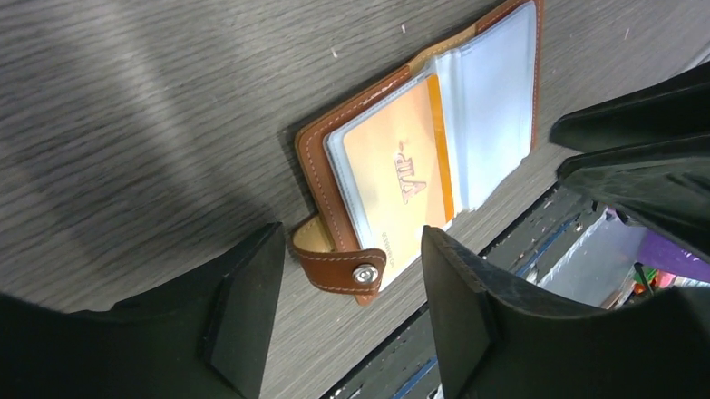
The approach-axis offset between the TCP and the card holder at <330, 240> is 0.006 metres.
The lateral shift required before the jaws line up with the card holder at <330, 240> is 0.008 metres to the left.
